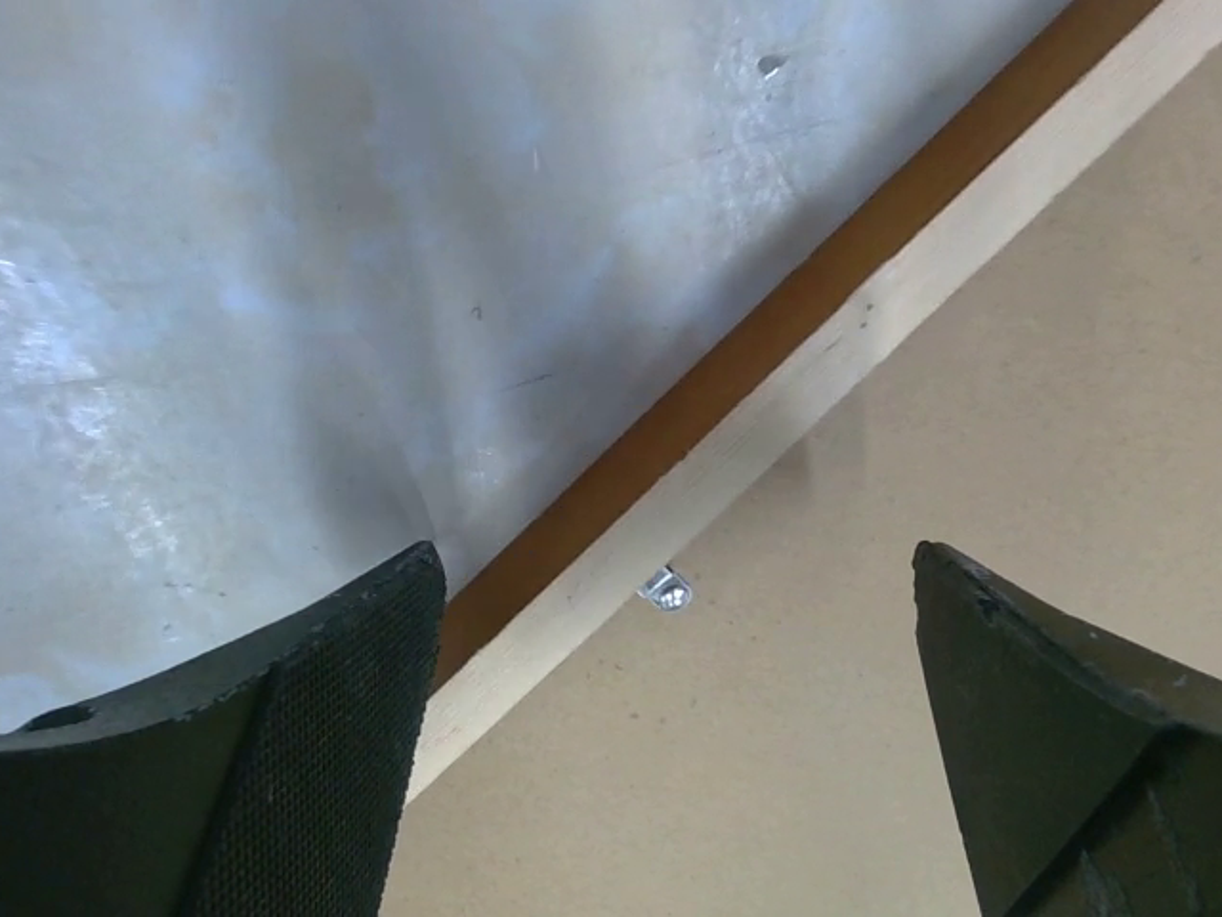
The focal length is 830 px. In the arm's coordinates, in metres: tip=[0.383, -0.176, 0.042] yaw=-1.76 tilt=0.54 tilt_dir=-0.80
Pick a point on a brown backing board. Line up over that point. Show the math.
Brown backing board: at (669, 430)
Where the gripper would land: (663, 538)
Offset right in the image ≈ 0.003 m
Offset up in the image ≈ 0.020 m
Image right, in the arm's axes = (cos(yaw), sin(yaw)) = (cos(-1.76), sin(-1.76)) = (-0.188, -0.982)
Image up, in the arm's axes = (-sin(yaw), cos(yaw)) = (0.982, -0.188)
Move = offset right × image right + offset up × image up = 0.003 × (-0.188, -0.982) + 0.020 × (0.982, -0.188) = (0.019, -0.007) m
New position = tip + move = (0.383, -0.176) + (0.019, -0.007) = (0.402, -0.183) m
Distance to move = √(0.019² + (-0.007)²) = 0.02025 m
Already lined up (within 0.02 m)? 0.02025 ≥ 0.02, so no
